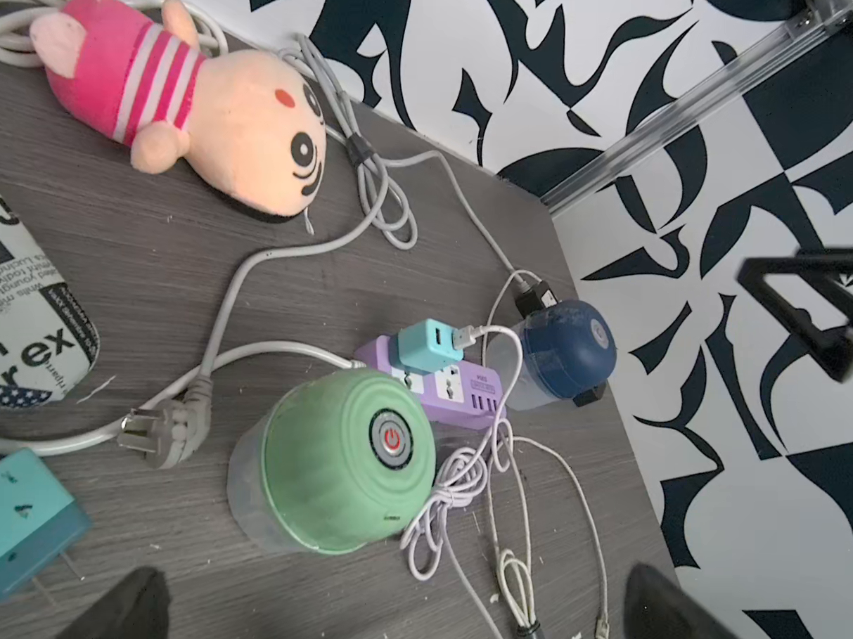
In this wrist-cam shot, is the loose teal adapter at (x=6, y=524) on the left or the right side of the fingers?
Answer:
From what I can see, left.
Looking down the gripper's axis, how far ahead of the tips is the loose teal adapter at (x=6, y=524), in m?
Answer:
0.075 m or so.
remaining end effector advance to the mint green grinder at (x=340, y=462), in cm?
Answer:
It's 10.3 cm.
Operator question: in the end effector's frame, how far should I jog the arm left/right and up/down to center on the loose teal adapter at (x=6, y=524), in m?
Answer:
The in-plane displacement from the gripper axis to the loose teal adapter at (x=6, y=524) amounts to 0.154 m to the left and 0.065 m down.
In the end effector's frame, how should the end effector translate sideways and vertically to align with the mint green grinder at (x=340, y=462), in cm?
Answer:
Shift 2.0 cm to the left and 5.9 cm down.
